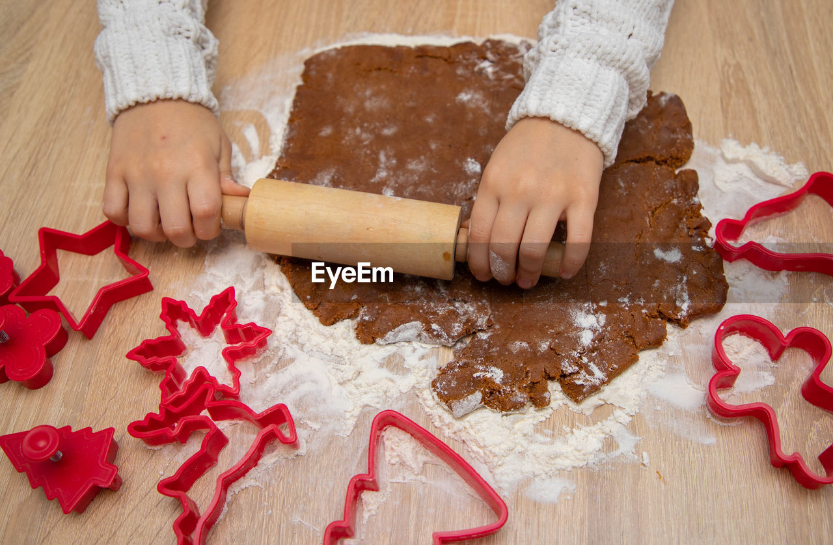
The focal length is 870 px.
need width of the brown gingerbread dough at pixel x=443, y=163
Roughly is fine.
29 cm
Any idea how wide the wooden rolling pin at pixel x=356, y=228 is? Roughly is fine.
4 cm
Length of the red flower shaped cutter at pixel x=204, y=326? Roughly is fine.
9 cm
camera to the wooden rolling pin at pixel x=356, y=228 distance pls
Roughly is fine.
52 cm
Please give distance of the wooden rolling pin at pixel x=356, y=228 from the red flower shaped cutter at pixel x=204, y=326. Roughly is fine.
11 cm
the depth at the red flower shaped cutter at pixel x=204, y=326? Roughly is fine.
54 cm
